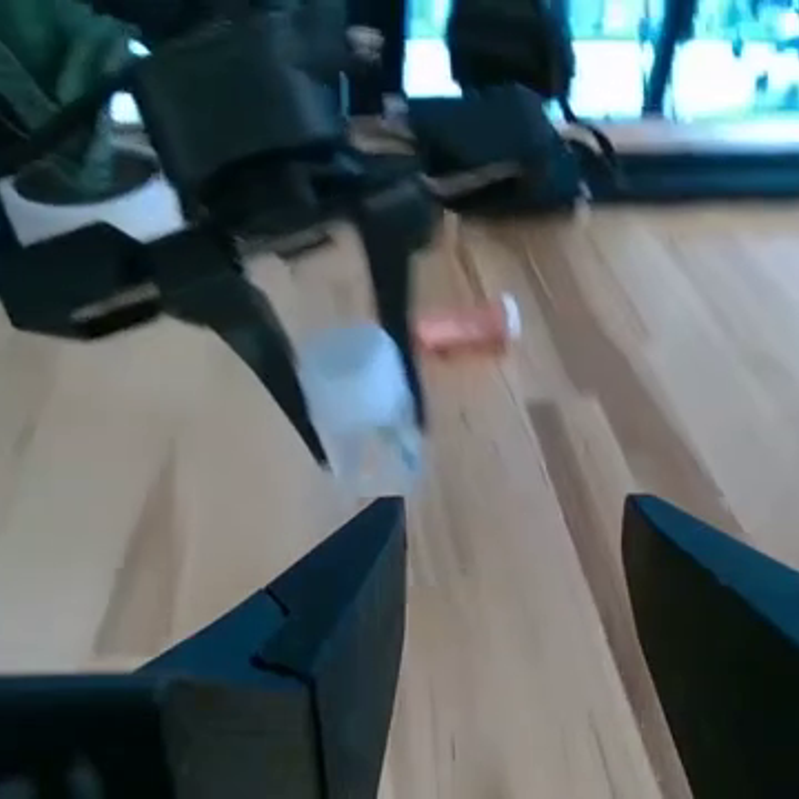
sideways move needed to align with the white cap at pixel (347, 356)? I need it in inches. No need to be exact.
Answer:
2 to the left
What is the projected distance from the fingertips to the white cap at pixel (347, 356) along the approach direction? I need it in inches. No need to be exact. Just the number.
Answer:
5
